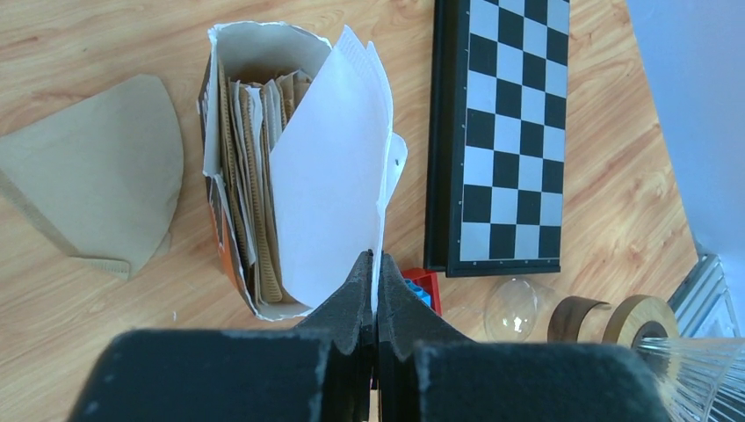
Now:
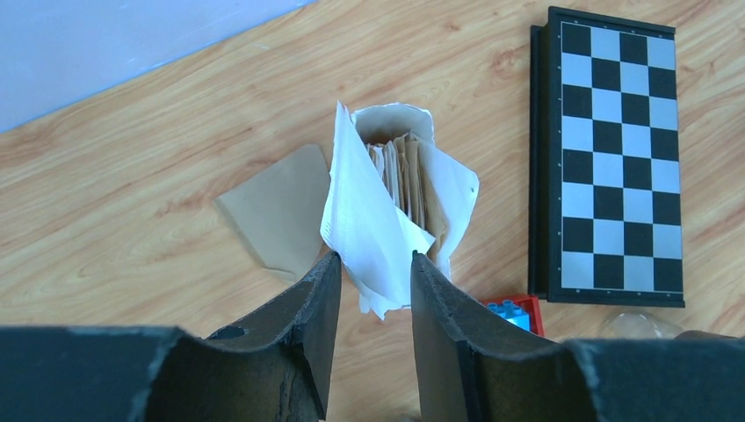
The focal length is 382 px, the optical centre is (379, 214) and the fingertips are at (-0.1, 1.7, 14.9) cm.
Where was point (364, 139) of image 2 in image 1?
[230, 72]
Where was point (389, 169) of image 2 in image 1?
[270, 120]
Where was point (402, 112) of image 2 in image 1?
[290, 37]
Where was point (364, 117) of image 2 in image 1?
[229, 37]
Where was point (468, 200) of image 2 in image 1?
[392, 175]
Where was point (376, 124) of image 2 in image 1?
[250, 51]
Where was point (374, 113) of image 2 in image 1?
[247, 34]
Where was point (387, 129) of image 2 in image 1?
[266, 61]
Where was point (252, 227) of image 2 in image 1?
[50, 196]
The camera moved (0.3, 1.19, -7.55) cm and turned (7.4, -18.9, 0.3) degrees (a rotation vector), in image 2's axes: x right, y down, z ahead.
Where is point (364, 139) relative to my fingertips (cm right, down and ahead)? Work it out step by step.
In image 1: (230, 72)
Lens distortion: small
Corrected for the turn = (230, 72) rotated by (-7.4, 18.9, -0.3) degrees = (365, 134)
Parallax in y = 134 - 139 = -5 px, too small to triangulate
Estimated depth ≈ 28.2 cm
Right of the camera = (x - centre x) · depth / focal length = (364 - 379) · 28.2 / 382 = -1.1 cm
Down from the camera = (y - centre y) · depth / focal length = (139 - 214) · 28.2 / 382 = -5.5 cm
From the fingertips = (right, down, depth) - fingertips = (-1.1, -5.5, 28.2) - (-0.1, 1.7, 14.9) = (-1.0, -7.2, 13.3) cm
Between the fingers? no
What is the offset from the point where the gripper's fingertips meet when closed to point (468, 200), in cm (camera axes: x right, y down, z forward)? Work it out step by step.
In image 1: (392, 175)
Lens distortion: small
Corrected for the turn = (392, 175) rotated by (-7.4, 18.9, -0.3) degrees = (524, 224)
Parallax in x = 524 - 468 = 56 px
Pixels from centre = 524 - 379 = 145 px
Depth = (focal length · move right - pixels from centre · move ahead) / parallax = (382 · 0.3 - 145 · (-7.55)) / 56 = (114.6 - (-1094.75)) / 56 = 1209.35 / 56 = 21.6 cm
Right of the camera = (x - centre x) · depth / focal length = (468 - 379) · 21.6 / 382 = 5.0 cm
Down from the camera = (y - centre y) · depth / focal length = (200 - 214) · 21.6 / 382 = -0.8 cm
From the fingertips = (right, down, depth) - fingertips = (5.0, -0.8, 21.6) - (-0.1, 1.7, 14.9) = (5.1, -2.5, 6.7) cm
Between the fingers? no
